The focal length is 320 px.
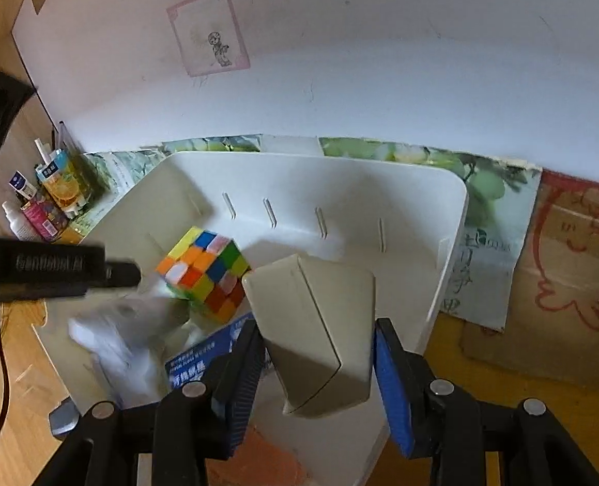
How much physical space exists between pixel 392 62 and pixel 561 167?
0.120 m

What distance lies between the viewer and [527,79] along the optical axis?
0.391ft

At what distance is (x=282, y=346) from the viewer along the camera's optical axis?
0.351ft

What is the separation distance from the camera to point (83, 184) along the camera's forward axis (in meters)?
0.522

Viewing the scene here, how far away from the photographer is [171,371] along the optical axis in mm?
197

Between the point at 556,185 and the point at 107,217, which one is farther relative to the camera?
the point at 107,217

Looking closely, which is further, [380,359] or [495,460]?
[495,460]

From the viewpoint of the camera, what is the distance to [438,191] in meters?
0.194

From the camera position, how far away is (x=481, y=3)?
10.5 centimetres

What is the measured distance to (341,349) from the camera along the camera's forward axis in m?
0.104

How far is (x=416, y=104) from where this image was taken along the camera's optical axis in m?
0.170

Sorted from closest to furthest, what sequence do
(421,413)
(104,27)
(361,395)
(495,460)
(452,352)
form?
(421,413) < (361,395) < (495,460) < (452,352) < (104,27)

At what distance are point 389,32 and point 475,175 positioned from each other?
102mm

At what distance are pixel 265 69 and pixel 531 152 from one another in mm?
185

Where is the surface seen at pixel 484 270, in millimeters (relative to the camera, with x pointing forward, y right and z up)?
(219, 143, -21)

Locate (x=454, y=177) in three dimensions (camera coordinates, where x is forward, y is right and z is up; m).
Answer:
(0.179, 0.095, 0.041)

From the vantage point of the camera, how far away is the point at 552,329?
17.0cm

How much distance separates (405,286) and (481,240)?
6.9 centimetres

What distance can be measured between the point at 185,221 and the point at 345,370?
1.024 feet

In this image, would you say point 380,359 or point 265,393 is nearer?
point 380,359

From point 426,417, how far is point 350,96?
0.184 metres

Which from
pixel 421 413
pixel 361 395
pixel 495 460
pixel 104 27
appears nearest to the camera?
pixel 421 413

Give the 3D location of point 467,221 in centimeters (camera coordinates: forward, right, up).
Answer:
(20.7, 12.1, 1.6)
